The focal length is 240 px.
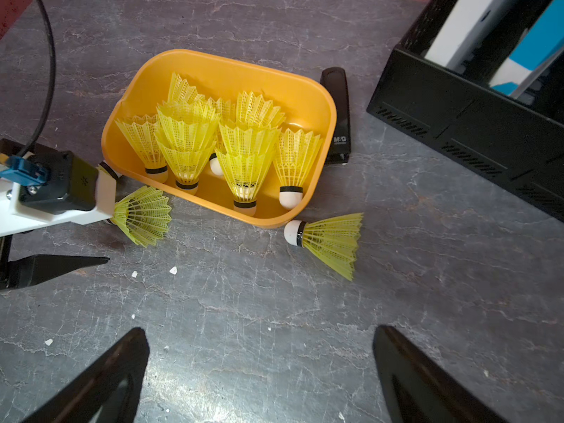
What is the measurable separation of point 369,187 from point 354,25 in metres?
0.246

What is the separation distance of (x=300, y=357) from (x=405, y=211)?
188 mm

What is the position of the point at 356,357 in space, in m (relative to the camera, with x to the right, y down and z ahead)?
(0.072, 0.135, 0.247)

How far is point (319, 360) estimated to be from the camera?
0.246 metres

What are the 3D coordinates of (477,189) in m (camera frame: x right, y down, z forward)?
(0.220, -0.024, 0.293)

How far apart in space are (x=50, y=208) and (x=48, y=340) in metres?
0.196

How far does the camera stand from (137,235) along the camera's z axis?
0.842ft

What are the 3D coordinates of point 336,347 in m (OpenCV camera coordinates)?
(0.053, 0.128, 0.249)

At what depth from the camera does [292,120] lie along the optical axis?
12.26 inches

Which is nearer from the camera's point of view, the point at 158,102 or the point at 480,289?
the point at 480,289

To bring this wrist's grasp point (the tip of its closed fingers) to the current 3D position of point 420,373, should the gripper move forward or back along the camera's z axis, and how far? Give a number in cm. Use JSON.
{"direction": "back", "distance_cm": 2.1}

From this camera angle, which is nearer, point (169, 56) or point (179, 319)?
point (179, 319)

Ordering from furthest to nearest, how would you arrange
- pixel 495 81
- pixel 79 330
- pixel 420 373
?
pixel 79 330 > pixel 495 81 > pixel 420 373

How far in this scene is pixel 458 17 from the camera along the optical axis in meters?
0.200

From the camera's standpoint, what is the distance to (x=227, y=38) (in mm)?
369

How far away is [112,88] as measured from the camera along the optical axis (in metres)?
0.348

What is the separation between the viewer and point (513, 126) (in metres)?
0.234

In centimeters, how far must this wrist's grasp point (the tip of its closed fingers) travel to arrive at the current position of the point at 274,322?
17.1

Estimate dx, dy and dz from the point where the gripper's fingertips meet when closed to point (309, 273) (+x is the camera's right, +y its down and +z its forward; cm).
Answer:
(3.7, 1.5, 17.4)

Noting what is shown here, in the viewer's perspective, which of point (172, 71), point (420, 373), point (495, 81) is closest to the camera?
point (420, 373)

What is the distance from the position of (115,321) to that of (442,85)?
413 mm

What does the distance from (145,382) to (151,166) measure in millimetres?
221

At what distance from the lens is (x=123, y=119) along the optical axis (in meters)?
0.263

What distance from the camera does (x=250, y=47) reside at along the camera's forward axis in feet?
1.190

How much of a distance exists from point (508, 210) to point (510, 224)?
0.049 feet

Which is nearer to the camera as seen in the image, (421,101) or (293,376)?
(293,376)

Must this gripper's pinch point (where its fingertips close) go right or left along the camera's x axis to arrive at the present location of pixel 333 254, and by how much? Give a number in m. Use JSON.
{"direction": "right", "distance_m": 0.056}
